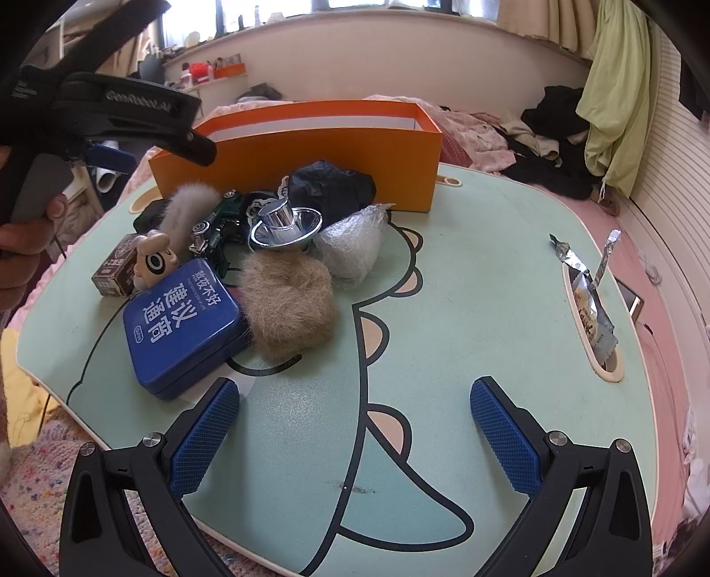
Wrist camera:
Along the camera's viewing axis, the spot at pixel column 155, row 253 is 13.2 cm out.
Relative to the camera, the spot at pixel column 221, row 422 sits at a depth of 9.1 cm.
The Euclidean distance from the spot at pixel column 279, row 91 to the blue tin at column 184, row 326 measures 160.8 cm.
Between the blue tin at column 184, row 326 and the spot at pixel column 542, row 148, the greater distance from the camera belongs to the spot at pixel column 542, row 148.
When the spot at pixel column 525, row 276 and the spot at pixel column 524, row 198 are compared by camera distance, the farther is the spot at pixel column 524, row 198.
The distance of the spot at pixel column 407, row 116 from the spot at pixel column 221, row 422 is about 29.8 cm.
